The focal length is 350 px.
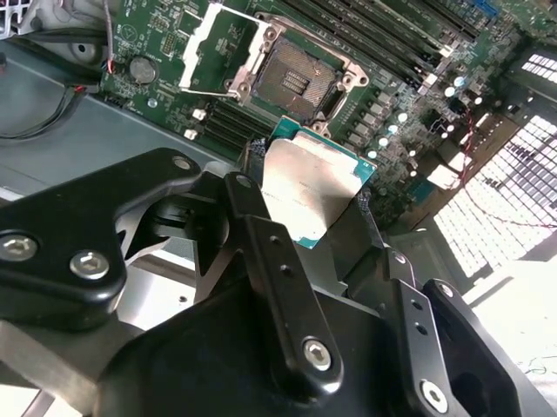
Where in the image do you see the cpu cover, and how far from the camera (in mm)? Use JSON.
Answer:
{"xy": [198, 39], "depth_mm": 216}

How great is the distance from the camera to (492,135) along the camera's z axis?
28.4 centimetres

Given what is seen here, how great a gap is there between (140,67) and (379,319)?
0.27m

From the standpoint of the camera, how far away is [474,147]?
11.58 inches

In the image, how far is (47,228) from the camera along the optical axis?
64 mm

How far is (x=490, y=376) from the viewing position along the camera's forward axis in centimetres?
8.8

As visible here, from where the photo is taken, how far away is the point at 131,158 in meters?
0.10

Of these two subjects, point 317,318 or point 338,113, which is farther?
point 338,113

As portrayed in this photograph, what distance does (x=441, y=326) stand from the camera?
0.348ft

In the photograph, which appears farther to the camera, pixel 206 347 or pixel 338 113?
pixel 338 113

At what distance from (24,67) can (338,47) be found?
0.25m

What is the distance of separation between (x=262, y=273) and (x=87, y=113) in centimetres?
26.1

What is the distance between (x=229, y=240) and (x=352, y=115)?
0.23 meters

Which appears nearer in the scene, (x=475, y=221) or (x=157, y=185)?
(x=157, y=185)

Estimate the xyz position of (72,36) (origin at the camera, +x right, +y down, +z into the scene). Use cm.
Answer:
(-16.6, -13.9, 27.6)

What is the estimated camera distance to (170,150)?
4.20 inches

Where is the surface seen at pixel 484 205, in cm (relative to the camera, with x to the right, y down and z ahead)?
(16.1, -0.1, 26.7)

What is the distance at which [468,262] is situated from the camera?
0.841 ft
